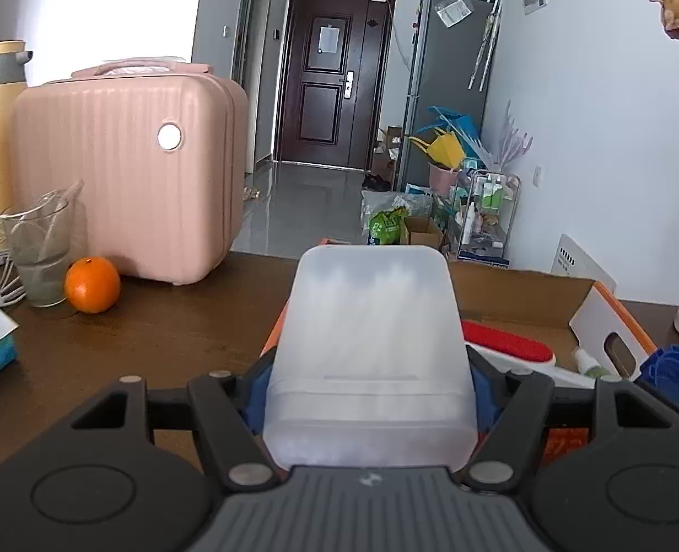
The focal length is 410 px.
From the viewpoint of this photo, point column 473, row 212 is 6 ft away.
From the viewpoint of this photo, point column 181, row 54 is 7 ft away.
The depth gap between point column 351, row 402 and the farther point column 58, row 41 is 7 ft.
